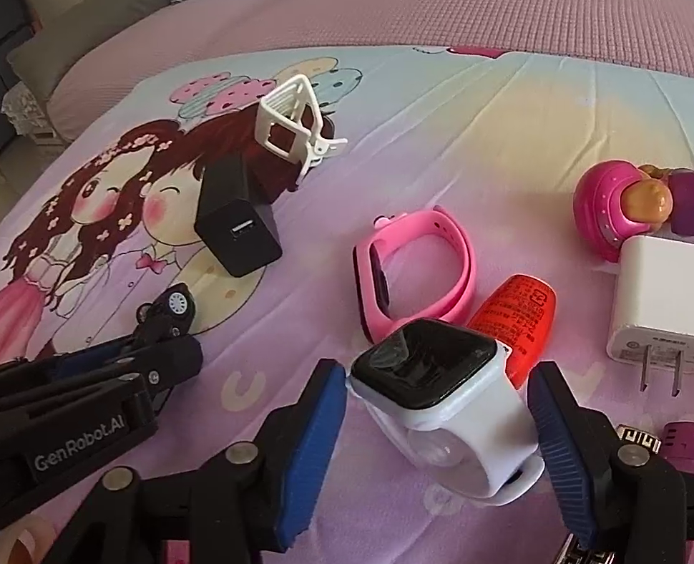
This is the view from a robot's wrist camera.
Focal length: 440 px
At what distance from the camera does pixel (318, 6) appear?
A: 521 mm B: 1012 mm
A
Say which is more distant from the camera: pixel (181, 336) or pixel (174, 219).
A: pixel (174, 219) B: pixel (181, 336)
A
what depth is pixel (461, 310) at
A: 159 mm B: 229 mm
A
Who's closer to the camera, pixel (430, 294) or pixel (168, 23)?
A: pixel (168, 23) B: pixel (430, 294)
B
